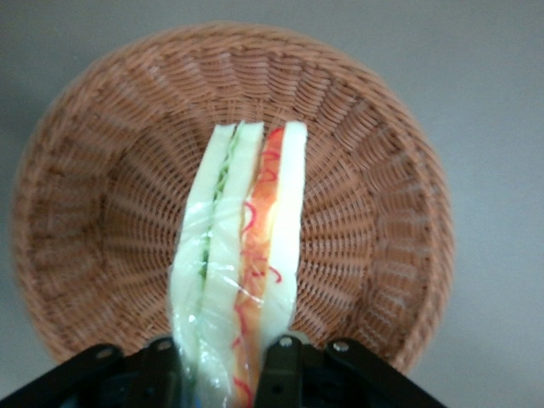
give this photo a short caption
wrapped sandwich over a wicker basket
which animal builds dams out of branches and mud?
a beaver
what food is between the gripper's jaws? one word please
sandwich
Is the triangular cream-bread sandwich at (242,255) set back farther from the camera than the point at (39,322)? Yes or no?
no
Give me the direct distance from the point at (358,36) to the triangular cream-bread sandwich at (242,255). A rough figure will do.
~21 cm
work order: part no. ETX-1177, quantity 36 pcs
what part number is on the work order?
the part number is ETX-1177.
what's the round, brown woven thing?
it's a wicker basket.
Camera distance of the round reddish-brown woven wicker basket at (136,204)? A rough figure will do.
~25 cm
